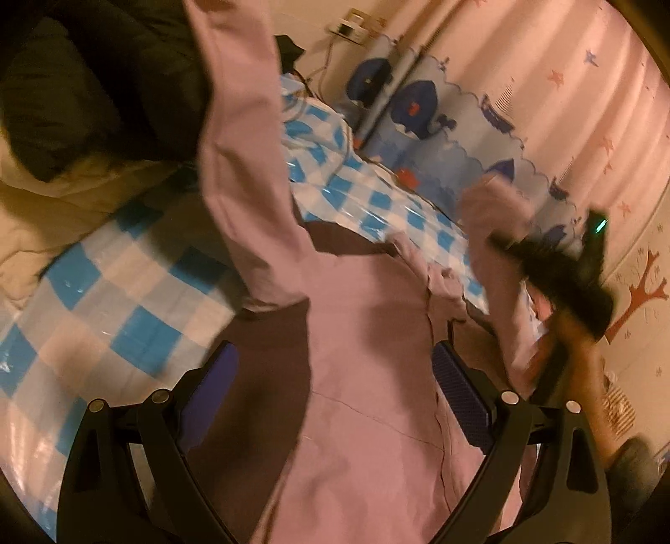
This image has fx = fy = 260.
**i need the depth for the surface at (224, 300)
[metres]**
~0.273 metres

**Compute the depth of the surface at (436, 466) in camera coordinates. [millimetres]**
~214 millimetres

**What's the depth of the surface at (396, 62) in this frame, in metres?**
~0.656 metres

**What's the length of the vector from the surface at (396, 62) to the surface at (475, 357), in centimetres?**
~92.0 centimetres

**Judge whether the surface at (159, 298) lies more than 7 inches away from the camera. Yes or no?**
yes

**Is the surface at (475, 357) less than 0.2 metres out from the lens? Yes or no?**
no

